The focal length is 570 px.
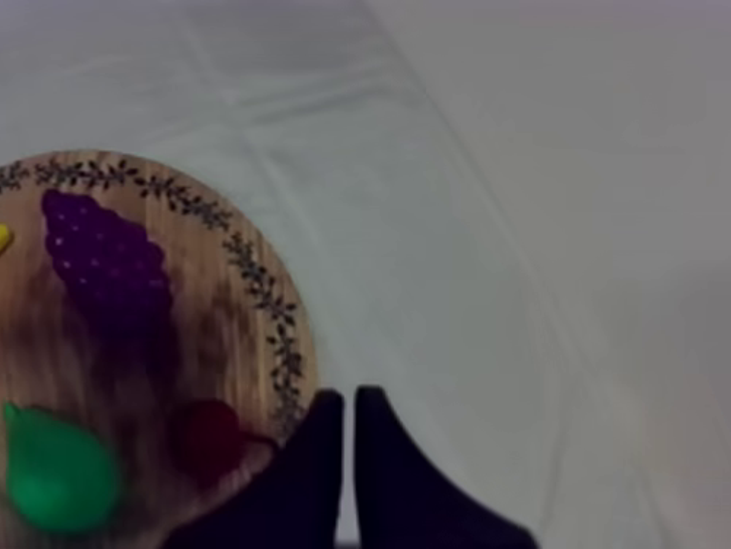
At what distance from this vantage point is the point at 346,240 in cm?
43.9

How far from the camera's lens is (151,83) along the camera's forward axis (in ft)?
1.328

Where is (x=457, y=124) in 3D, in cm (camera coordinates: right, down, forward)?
(8.9, -14.6, 53.5)

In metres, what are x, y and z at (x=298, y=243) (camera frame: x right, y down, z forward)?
(-0.050, -0.023, 0.420)

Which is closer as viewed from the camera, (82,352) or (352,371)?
(82,352)

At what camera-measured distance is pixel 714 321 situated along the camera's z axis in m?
0.418

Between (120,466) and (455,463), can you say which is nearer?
(120,466)

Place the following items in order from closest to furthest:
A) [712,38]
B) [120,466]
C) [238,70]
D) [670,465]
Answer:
[120,466], [712,38], [238,70], [670,465]

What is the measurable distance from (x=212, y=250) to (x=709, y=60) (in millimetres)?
398

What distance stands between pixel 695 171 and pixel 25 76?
1.735 feet

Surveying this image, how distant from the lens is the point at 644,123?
41.2cm

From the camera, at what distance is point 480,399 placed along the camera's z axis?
1.472 feet

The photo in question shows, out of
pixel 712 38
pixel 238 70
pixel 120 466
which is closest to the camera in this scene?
pixel 120 466

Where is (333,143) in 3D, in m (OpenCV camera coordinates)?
(-0.027, -0.108, 0.463)

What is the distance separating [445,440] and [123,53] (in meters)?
0.400

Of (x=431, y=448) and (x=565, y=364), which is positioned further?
(x=565, y=364)

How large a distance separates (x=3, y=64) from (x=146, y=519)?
347 mm

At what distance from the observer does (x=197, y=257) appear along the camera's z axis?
0.378m

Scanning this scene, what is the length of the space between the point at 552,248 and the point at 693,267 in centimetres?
13.9

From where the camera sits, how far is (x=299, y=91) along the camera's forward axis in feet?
1.527

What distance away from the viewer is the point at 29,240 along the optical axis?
33.0cm

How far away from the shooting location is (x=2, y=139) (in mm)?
338

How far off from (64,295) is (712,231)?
48.3 centimetres
